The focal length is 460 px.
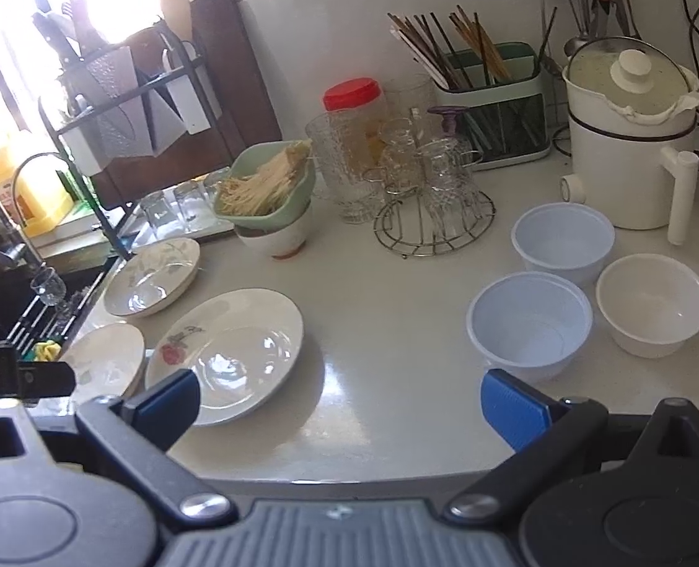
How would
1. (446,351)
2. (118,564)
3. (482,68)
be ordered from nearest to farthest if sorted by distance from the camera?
(118,564), (446,351), (482,68)

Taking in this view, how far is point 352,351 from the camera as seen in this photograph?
485 millimetres

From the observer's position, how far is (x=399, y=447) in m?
0.386

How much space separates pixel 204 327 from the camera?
0.558m

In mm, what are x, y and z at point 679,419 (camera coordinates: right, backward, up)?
(68, -73, -29)

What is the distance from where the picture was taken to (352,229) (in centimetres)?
65.8

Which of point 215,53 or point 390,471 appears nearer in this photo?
point 390,471

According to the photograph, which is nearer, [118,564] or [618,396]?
[118,564]

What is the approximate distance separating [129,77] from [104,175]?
0.800 ft

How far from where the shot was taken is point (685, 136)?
388mm

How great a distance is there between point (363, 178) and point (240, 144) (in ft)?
0.740

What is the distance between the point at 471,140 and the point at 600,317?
35.1 centimetres

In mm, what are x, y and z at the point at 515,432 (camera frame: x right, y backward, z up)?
(43, -109, -39)

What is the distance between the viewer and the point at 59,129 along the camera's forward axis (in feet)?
1.978

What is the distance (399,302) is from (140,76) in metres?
0.493

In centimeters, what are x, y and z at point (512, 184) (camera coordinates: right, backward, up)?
(23.9, -63.1, 14.3)

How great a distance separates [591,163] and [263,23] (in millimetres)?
540

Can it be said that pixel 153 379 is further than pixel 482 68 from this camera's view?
No

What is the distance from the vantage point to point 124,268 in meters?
0.717

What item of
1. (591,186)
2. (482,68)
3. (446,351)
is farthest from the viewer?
(482,68)

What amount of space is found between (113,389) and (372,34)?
653mm

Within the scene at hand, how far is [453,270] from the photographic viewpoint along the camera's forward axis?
53.6cm

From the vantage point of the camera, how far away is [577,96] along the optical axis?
1.452 ft
